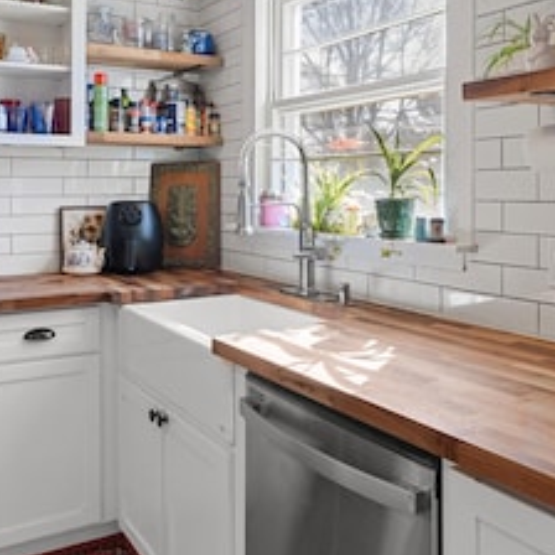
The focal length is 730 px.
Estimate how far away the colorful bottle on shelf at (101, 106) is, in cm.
295.7
